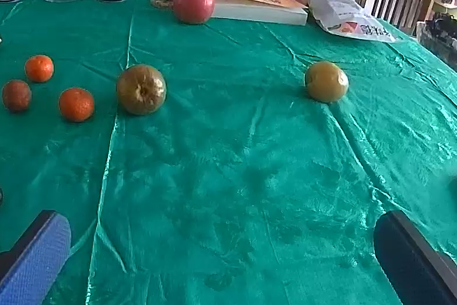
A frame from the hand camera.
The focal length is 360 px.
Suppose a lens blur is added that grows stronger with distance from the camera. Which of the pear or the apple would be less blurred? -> the pear
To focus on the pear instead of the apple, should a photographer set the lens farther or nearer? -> nearer
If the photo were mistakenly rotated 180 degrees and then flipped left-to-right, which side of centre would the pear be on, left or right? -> left
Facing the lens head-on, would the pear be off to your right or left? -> right
